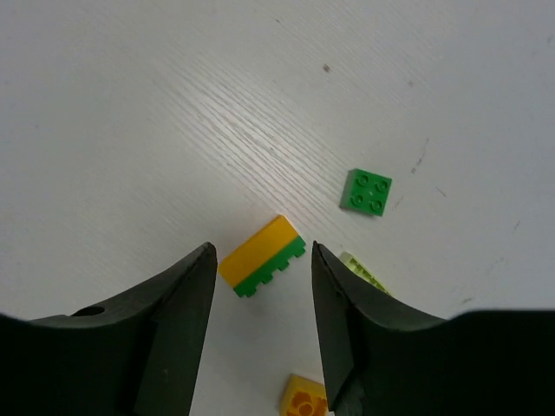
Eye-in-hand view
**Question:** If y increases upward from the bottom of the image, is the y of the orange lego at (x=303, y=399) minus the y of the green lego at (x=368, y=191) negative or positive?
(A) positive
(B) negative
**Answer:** (B)

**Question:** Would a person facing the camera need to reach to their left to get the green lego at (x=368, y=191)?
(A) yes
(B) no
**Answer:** (A)

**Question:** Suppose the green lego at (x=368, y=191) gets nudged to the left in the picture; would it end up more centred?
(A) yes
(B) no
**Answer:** (A)

